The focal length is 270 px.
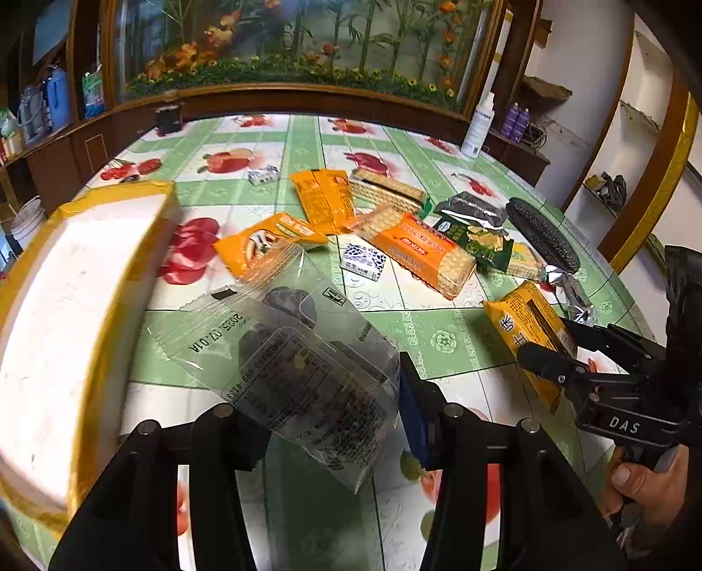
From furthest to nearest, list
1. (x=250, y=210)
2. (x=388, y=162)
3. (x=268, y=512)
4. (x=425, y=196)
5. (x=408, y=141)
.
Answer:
(x=408, y=141), (x=388, y=162), (x=425, y=196), (x=250, y=210), (x=268, y=512)

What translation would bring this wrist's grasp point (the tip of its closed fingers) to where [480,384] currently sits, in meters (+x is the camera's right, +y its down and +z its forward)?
(0.107, 0.036, 0.041)

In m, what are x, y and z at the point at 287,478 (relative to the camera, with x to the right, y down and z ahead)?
(-0.027, 0.103, 0.119)

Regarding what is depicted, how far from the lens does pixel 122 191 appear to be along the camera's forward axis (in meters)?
0.20

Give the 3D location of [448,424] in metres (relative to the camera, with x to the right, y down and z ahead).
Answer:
(0.031, 0.038, 0.064)

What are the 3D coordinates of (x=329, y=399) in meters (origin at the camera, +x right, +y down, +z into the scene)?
(-0.002, 0.035, 0.079)

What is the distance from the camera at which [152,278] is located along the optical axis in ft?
0.58

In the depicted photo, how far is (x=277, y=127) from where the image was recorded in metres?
0.44

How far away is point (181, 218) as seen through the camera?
0.24 metres

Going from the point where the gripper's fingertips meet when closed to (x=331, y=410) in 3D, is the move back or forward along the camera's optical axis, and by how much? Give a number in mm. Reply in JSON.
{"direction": "back", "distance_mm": 52}

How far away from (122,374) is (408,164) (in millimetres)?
460

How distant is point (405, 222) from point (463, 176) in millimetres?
277

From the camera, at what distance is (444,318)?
207 mm

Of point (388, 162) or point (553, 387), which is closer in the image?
point (553, 387)

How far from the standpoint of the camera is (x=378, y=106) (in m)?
1.03

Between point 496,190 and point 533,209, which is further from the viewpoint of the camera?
point 496,190

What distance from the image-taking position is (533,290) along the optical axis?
17.4 cm

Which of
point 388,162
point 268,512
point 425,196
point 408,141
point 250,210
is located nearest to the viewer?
point 268,512

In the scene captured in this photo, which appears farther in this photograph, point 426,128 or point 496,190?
point 426,128

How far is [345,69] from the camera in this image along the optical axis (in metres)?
0.93

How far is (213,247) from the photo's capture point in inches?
8.62

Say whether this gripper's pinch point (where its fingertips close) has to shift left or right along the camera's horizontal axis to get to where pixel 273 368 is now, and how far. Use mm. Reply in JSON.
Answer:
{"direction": "left", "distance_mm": 18}

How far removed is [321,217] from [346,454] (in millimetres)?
210

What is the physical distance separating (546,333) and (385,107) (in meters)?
1.24

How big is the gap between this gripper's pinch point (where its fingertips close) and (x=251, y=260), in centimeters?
10.5

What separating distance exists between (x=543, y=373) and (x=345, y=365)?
0.13 meters

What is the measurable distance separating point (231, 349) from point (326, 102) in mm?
1240
